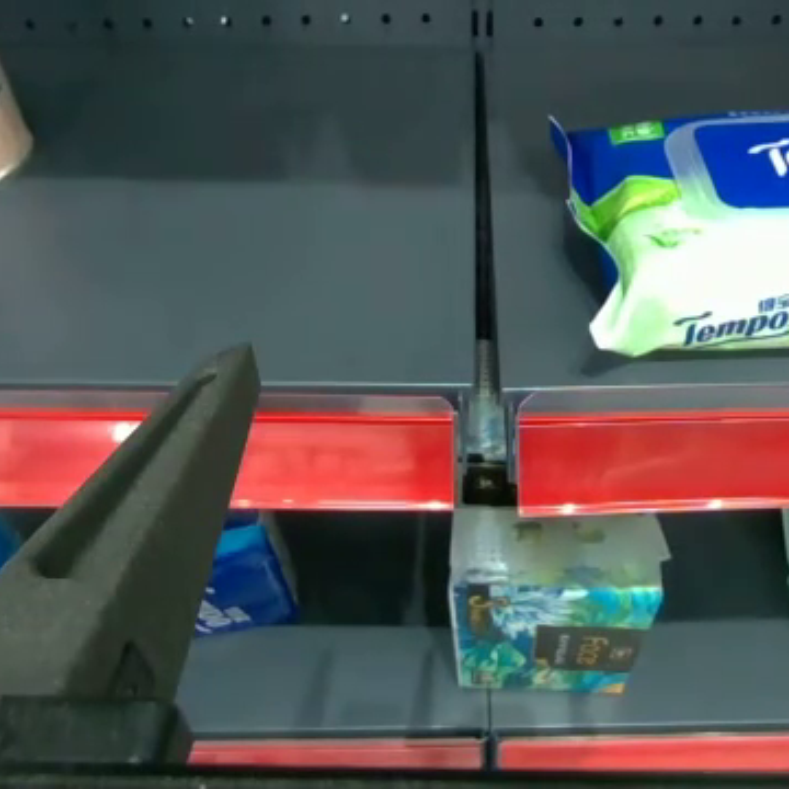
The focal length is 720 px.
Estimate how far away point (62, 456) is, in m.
0.263
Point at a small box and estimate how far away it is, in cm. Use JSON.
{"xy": [555, 577], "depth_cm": 46.0}
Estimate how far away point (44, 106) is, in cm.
39.8
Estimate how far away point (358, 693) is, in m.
0.612
